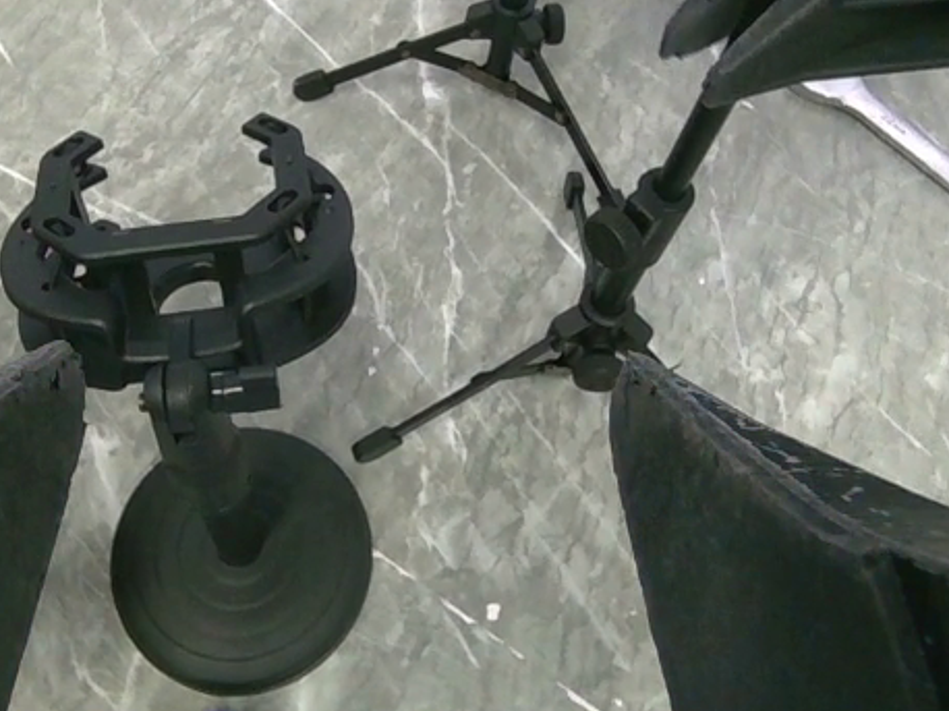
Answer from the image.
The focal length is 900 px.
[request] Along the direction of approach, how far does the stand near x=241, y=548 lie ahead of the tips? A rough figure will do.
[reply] 5 cm in the pointing direction.
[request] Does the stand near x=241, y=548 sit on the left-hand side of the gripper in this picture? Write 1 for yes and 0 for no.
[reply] 1
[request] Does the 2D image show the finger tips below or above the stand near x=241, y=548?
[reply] The finger tips appear above the stand near x=241, y=548 in the 2D image.
